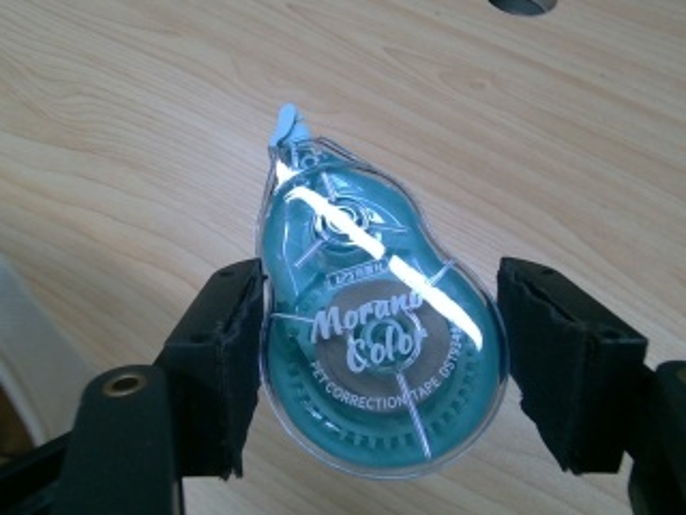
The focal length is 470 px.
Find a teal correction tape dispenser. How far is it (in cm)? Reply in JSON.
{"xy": [386, 348], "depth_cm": 8.0}
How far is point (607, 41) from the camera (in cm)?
29.1
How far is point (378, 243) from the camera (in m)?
0.086
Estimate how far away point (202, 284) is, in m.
0.213
